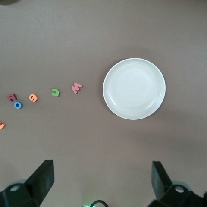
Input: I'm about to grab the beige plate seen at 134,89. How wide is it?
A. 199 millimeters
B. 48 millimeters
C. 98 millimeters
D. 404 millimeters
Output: A
